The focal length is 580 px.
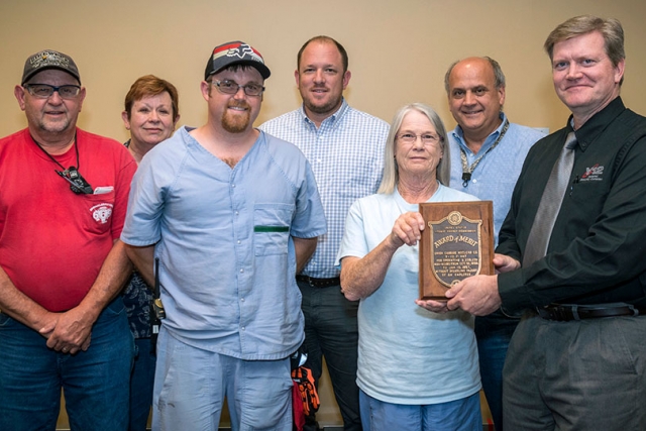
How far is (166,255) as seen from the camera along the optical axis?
234 centimetres

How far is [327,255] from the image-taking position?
2.96 meters

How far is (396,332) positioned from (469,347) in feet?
1.00

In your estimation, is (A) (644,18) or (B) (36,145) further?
(A) (644,18)

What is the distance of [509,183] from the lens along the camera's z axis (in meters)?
2.80

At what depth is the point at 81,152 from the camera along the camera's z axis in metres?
2.55

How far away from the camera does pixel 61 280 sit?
7.93 ft

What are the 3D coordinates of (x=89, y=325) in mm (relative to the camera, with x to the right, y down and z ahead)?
(-976, 460, 2420)

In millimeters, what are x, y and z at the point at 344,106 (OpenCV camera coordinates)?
(120, -601, 3195)

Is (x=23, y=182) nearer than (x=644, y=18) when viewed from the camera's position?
Yes

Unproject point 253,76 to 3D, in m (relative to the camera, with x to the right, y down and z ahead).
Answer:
(-0.29, -0.57, 2.39)

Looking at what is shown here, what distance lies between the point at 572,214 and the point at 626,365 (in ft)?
1.69

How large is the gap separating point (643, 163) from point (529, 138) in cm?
108

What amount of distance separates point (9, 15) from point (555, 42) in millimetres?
3561

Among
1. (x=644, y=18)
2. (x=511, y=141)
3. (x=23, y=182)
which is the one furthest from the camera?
(x=644, y=18)

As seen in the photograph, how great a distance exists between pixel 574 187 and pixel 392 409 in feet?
3.40

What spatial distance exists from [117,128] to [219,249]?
217cm

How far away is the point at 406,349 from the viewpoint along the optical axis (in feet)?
7.09

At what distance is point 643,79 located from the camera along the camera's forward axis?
4047mm

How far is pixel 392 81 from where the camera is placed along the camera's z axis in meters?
4.03

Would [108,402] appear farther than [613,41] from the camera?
Yes

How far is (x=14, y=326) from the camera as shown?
7.94 feet

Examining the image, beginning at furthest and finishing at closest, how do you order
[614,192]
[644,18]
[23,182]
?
1. [644,18]
2. [23,182]
3. [614,192]
